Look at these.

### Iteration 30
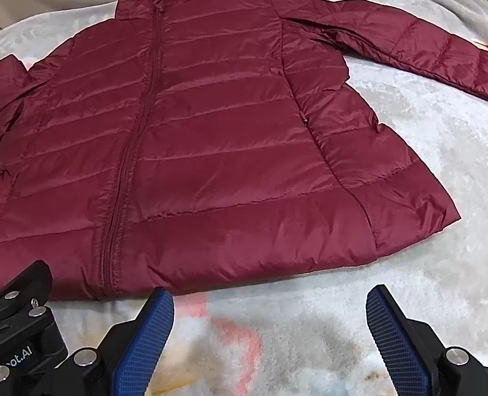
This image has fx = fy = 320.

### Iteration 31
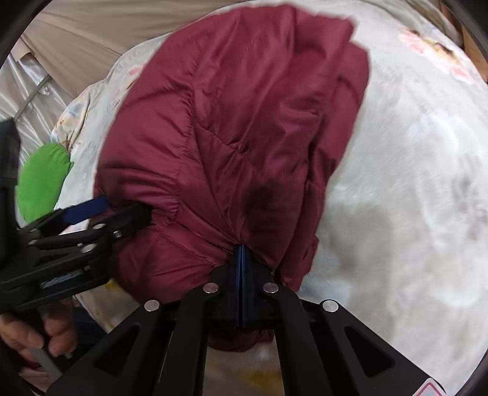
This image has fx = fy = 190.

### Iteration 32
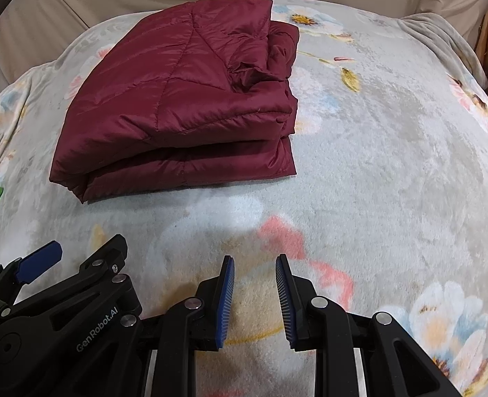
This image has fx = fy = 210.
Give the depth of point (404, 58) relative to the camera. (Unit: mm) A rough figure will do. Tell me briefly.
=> Close to 275 mm.
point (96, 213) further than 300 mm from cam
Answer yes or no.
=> No.
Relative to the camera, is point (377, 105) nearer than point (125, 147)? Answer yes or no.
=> No.
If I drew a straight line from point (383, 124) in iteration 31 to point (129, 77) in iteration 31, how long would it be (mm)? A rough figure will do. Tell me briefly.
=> Best guess: 768 mm.
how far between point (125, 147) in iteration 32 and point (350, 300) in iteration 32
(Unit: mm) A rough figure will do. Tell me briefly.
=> I get 193 mm.
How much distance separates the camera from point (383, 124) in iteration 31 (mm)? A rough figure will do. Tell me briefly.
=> 134 mm.
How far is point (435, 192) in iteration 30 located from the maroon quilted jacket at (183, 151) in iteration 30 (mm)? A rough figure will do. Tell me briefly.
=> About 236 mm.
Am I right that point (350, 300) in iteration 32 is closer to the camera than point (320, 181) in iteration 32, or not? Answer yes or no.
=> Yes.
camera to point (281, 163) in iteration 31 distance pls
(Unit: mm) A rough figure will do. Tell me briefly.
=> It's roughly 105 mm from the lens.
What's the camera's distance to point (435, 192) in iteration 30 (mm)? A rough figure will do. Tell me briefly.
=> Depth: 244 mm.
